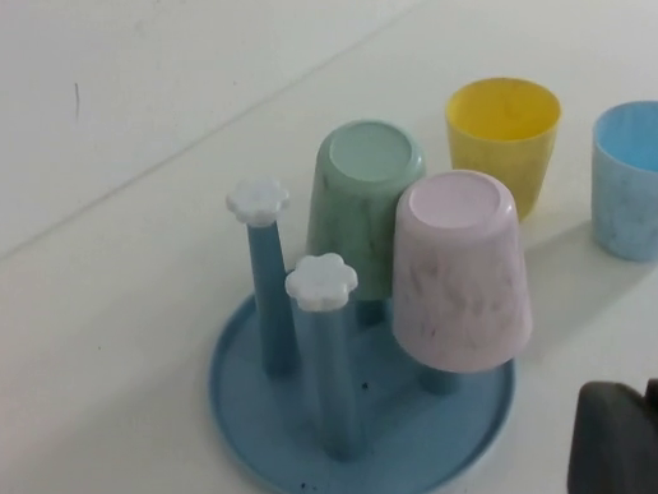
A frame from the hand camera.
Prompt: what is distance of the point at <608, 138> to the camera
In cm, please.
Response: Somewhere near 50.6cm.

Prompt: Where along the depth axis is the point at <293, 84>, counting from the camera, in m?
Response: Somewhere near 0.715m.

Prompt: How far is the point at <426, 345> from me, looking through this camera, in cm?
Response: About 39.2cm.

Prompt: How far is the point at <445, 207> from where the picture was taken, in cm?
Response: It's roughly 36.4cm from the lens.

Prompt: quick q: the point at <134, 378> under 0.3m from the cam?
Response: no

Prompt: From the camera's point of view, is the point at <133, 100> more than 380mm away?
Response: yes

